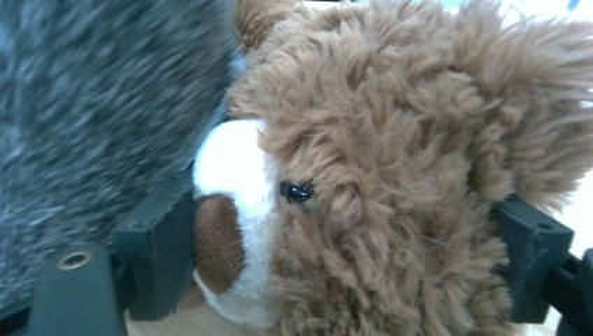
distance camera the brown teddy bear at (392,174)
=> In this image, the depth of the brown teddy bear at (392,174) is roughly 2.7 inches.
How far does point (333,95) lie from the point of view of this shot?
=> Point (333,95) is at a depth of 2.9 inches.
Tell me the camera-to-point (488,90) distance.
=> Along the camera's viewing axis, point (488,90) is 2.7 inches out.
